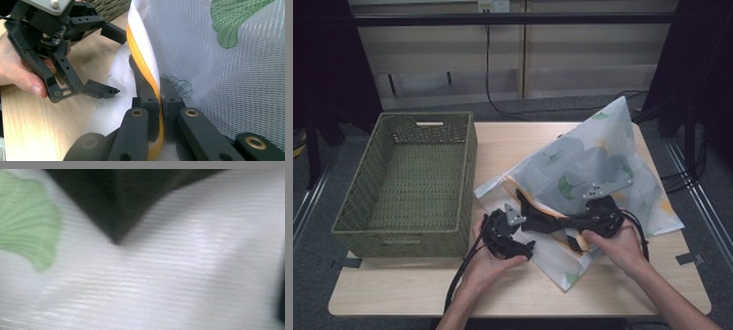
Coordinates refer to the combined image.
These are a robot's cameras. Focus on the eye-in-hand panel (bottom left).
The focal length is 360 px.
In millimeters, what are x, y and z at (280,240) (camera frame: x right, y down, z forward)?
(51, -4, 145)

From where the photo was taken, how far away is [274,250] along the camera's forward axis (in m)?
0.143

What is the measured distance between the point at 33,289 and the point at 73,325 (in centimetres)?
2.0

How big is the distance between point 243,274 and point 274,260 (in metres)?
0.013

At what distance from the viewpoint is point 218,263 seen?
5.48 inches

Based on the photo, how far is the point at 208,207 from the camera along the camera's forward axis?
0.481ft

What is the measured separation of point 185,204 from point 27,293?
0.071 metres

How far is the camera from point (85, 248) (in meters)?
0.133

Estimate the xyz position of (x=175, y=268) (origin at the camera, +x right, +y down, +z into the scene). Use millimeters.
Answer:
(12, 7, 137)

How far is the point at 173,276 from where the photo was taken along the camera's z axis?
136 mm

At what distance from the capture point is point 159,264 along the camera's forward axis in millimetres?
138

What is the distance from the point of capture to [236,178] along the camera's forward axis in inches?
5.97

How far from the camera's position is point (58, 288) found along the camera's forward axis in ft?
0.432

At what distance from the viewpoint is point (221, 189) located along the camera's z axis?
150mm

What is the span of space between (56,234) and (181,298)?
53 millimetres

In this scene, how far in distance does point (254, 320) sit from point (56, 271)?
0.237 ft

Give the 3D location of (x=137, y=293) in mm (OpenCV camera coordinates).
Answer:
(-2, 16, 133)

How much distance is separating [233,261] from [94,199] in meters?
0.056
